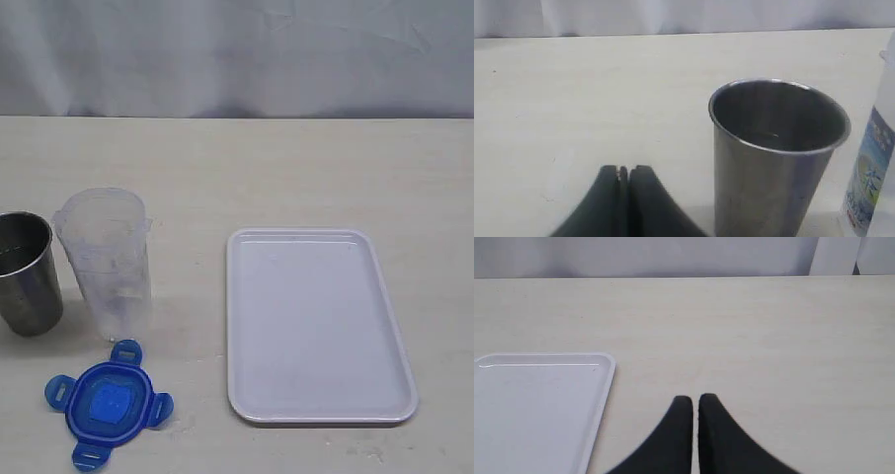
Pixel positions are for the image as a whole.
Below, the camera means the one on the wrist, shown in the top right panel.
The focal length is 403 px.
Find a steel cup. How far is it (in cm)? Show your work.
Location: (775, 165)
Edge pixels: (714, 140), (813, 192)
Size in pixels = √((813 − 714)² + (192 − 140)²) = 112 px
True size ≈ 7.3 cm
Distance from the camera = focal length × true size ÷ size in pixels = 403 × 7.3 ÷ 112 = 26.3 cm
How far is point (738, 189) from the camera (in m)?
0.272
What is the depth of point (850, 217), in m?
0.315
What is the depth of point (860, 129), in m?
0.445
